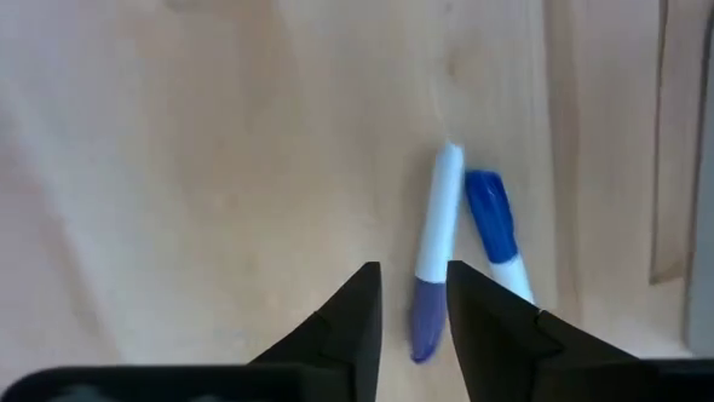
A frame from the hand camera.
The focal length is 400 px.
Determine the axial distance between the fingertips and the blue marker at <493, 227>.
39 mm
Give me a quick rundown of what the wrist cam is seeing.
The camera looks down at a pale wooden surface, with black gripper fingers coming in from the bottom edge. Two white-bodied markers lie near the fingers, one with a purple end and one with a blue end. A strip of something grey shows at the right edge.
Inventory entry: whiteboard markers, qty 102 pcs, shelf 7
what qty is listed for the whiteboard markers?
102 pcs
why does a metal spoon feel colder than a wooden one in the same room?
Metal conducts heat away from your hand faster than wood does.
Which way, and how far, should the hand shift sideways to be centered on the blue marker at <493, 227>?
right 29 mm
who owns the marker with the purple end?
I can't tell who owns it from a photo.
